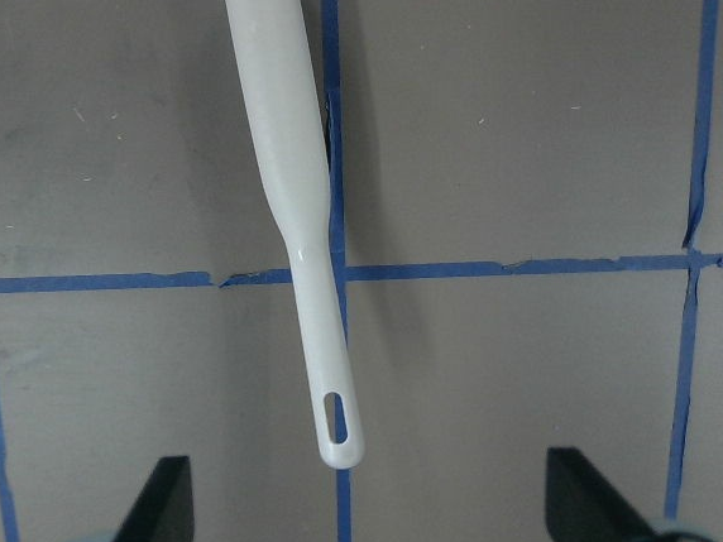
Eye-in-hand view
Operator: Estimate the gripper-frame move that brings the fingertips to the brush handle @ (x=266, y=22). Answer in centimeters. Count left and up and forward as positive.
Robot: [4.2, 16.3, 16.2]
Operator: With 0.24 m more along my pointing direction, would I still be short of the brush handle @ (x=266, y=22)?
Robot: Nope
